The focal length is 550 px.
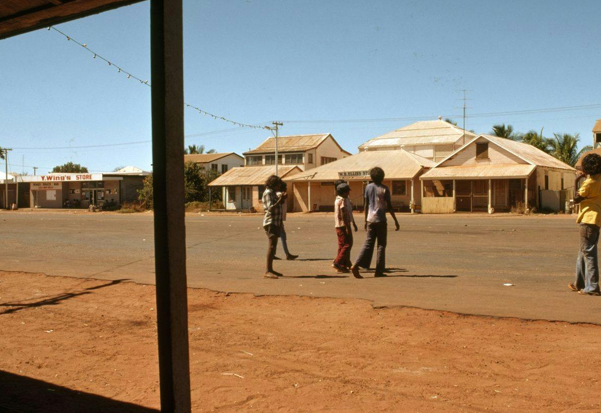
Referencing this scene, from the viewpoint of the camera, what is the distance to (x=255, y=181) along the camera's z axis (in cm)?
5077

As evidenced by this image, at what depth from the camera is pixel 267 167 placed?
179 ft

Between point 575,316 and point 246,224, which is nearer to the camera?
point 575,316

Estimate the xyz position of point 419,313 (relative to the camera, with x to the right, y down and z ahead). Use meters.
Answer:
(1.40, 1.26, 6.45)

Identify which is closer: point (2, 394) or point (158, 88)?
point (158, 88)

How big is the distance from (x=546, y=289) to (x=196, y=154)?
75350mm

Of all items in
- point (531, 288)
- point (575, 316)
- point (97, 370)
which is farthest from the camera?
point (531, 288)

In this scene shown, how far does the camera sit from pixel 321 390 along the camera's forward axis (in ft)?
14.1

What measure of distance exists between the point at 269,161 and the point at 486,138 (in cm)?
2502

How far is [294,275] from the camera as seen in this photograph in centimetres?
999

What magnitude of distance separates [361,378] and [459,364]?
2.96ft

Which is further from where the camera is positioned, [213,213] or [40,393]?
[213,213]

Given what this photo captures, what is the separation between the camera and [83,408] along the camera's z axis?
4.25m

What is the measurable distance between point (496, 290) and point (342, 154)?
5658 cm

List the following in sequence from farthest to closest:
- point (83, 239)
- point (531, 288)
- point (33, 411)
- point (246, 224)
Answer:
1. point (246, 224)
2. point (83, 239)
3. point (531, 288)
4. point (33, 411)

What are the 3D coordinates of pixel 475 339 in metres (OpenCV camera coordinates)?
(1.73, 1.31, 5.38)

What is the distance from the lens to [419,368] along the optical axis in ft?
15.3

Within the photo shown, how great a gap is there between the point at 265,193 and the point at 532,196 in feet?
104

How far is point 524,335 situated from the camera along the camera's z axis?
17.7 feet

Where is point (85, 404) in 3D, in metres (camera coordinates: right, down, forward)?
(-1.65, 1.52, 4.36)

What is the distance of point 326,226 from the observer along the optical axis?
25.6 metres

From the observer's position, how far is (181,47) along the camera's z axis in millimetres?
2862

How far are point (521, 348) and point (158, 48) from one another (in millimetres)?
4131
